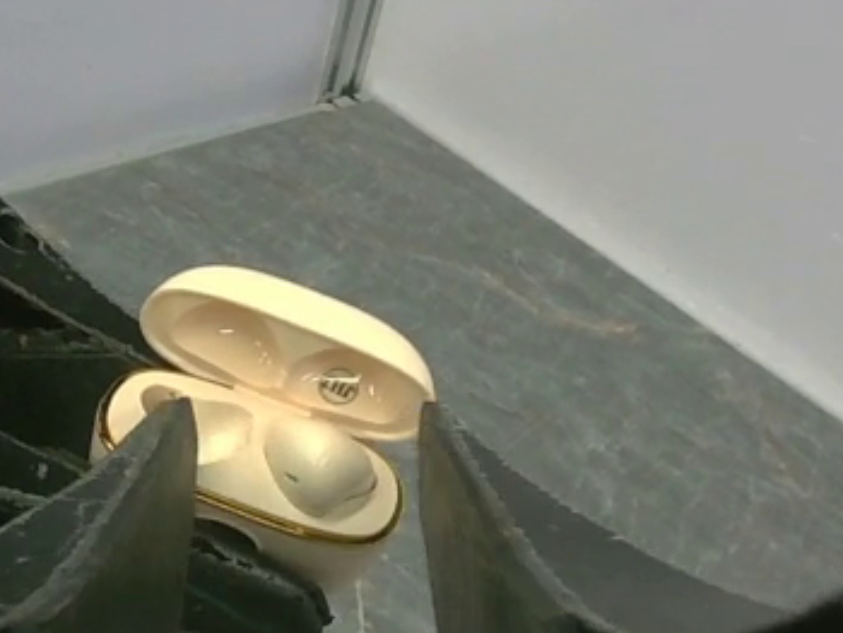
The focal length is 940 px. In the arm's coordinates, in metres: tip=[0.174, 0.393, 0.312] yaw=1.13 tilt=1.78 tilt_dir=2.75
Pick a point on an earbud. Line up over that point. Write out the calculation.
Earbud: at (319, 465)
Spot straight below the gripper: (295, 467)
Gap right in the image: about 0.004 m
Gap up in the image: about 0.001 m
Image right, in the arm's axes = (cos(yaw), sin(yaw)) = (cos(1.13), sin(1.13)) = (0.427, 0.904)
Image up, in the arm's axes = (-sin(yaw), cos(yaw)) = (-0.904, 0.427)
Move = gap right * image right + gap up * image up = 0.004 * (0.427, 0.904) + 0.001 * (-0.904, 0.427) = (0.001, 0.004) m
Goal = tip + move = (0.174, 0.393) + (0.001, 0.004) = (0.175, 0.397) m
Length of the move = sqrt(0.001^2 + 0.004^2) = 0.004 m
Lined up already (within 0.02 m)? 0.004 < 0.02, so yes
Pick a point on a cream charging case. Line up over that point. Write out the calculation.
Cream charging case: at (292, 379)
Spot straight below the gripper: (295, 467)
Gap right in the image: about -0.001 m
Gap up in the image: about 0.016 m
Image right, in the arm's axes = (cos(yaw), sin(yaw)) = (cos(1.13), sin(1.13)) = (0.427, 0.904)
Image up, in the arm's axes = (-sin(yaw), cos(yaw)) = (-0.904, 0.427)
Move = gap right * image right + gap up * image up = -0.001 * (0.427, 0.904) + 0.016 * (-0.904, 0.427) = (-0.015, 0.006) m
Goal = tip + move = (0.174, 0.393) + (-0.015, 0.006) = (0.159, 0.399) m
Length of the move = sqrt((-0.015)^2 + 0.006^2) = 0.016 m
Lined up already (within 0.02 m)? 0.016 < 0.02, so yes
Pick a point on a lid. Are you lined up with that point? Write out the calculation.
Lid: at (234, 326)
Spot straight below the gripper: (295, 467)
Gap right in the image: about -0.013 m
Gap up in the image: about 0.020 m
Image right, in the arm's axes = (cos(yaw), sin(yaw)) = (cos(1.13), sin(1.13)) = (0.427, 0.904)
Image up, in the arm's axes = (-sin(yaw), cos(yaw)) = (-0.904, 0.427)
Move = gap right * image right + gap up * image up = -0.013 * (0.427, 0.904) + 0.020 * (-0.904, 0.427) = (-0.024, -0.003) m
Goal = tip + move = (0.174, 0.393) + (-0.024, -0.003) = (0.150, 0.390) m
Length of the move = sqrt((-0.024)^2 + (-0.003)^2) = 0.024 m
Lined up (within 0.02 m)? 0.024 >= 0.02, so no
